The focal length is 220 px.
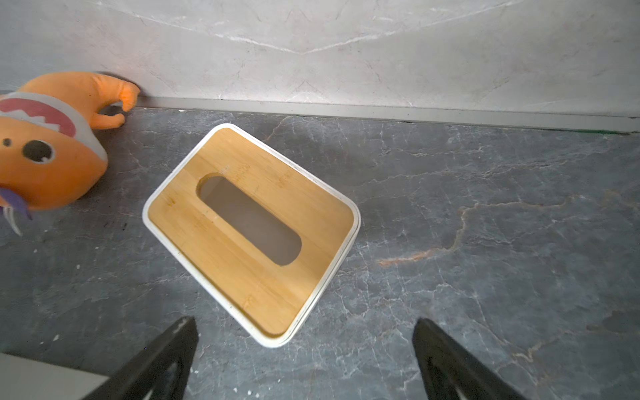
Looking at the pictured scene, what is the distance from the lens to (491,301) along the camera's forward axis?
205 mm

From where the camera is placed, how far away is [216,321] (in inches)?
8.93

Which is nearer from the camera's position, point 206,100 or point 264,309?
point 264,309

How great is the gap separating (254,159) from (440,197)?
202 mm

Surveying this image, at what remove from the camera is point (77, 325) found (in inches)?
9.54

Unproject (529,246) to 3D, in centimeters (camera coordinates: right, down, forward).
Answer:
(21.6, 4.2, 21.8)

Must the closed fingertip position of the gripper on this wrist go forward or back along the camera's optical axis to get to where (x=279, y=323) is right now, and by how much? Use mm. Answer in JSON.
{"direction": "forward", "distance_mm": 72}

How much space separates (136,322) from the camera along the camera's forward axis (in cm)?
23.6

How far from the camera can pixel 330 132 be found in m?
0.29

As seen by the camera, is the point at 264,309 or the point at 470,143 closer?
the point at 264,309

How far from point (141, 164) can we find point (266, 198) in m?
0.22

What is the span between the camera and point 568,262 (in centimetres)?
20.9

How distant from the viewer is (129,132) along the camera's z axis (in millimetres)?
332

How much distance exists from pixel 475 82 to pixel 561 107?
0.11 meters

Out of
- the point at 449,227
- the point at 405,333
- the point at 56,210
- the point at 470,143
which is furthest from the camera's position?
the point at 56,210

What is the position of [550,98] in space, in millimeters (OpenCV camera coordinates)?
(269, -105, 249)

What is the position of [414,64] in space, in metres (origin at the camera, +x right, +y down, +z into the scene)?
(0.114, -0.137, 0.241)

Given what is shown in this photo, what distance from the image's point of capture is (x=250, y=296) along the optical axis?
17.6 cm

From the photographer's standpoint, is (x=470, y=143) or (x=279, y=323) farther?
(x=470, y=143)

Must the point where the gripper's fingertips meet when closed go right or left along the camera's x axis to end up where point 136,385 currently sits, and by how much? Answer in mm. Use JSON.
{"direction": "left", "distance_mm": 48}

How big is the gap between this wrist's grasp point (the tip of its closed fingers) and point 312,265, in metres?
0.08

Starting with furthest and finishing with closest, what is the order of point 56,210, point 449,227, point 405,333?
1. point 56,210
2. point 449,227
3. point 405,333

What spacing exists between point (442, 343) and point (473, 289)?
6.88 inches

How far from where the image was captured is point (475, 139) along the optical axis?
0.27 meters

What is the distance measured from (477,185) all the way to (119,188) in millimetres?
440

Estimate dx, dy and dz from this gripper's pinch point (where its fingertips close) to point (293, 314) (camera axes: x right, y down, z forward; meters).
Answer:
(-0.011, 0.029, 0.072)

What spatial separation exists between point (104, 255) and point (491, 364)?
0.41m
